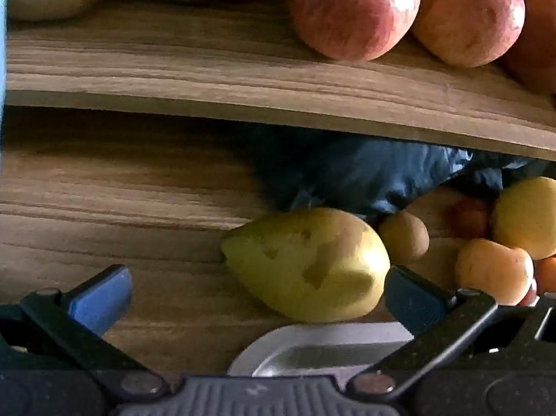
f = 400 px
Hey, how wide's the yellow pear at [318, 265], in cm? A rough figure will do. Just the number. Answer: 7
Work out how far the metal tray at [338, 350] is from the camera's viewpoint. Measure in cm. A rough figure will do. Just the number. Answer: 16
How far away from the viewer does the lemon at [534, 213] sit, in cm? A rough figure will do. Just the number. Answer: 19
